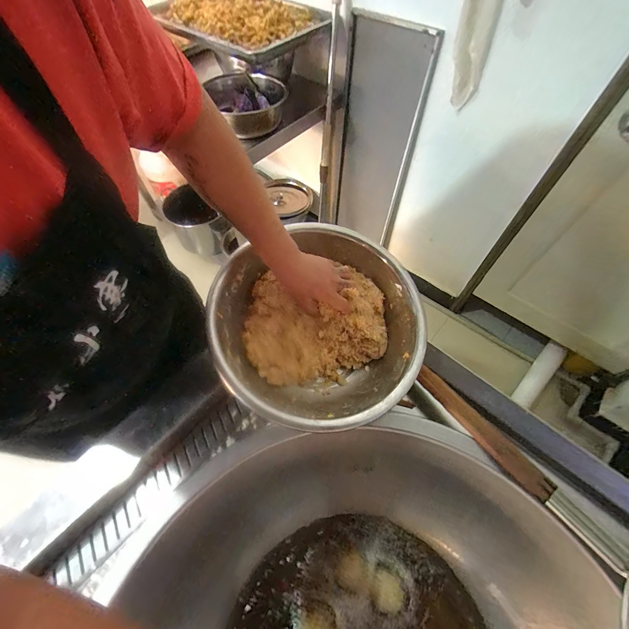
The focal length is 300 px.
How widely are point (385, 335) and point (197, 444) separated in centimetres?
40.7

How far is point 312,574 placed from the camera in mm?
549

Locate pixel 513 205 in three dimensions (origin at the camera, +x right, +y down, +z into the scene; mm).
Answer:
(701, -383, 1060)

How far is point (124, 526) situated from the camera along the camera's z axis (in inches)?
19.37

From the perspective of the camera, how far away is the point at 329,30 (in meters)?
1.051

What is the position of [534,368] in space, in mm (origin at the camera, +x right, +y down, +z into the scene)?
(957, 234, 1310)

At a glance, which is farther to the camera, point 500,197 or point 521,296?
point 521,296

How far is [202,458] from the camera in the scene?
1.771 feet

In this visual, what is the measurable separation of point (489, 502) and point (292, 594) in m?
0.379

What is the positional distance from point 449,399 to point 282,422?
0.951 ft

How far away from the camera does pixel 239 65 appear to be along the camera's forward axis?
103.0cm

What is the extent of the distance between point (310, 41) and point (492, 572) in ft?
5.345

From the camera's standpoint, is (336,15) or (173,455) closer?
(173,455)

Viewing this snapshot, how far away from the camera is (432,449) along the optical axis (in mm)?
502

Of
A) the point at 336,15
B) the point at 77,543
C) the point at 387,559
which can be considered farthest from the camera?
the point at 336,15

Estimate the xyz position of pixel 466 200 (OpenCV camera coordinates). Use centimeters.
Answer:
(61.4, -46.0, 122.1)

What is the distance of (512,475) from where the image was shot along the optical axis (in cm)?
45.5

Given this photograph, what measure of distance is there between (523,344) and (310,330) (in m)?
1.189

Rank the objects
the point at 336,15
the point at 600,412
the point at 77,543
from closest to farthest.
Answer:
the point at 77,543, the point at 336,15, the point at 600,412

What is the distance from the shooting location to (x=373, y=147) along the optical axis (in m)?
1.355

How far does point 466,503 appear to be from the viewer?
51.1cm

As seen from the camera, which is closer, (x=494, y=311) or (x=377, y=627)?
(x=377, y=627)

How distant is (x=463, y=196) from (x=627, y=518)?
43.28 inches
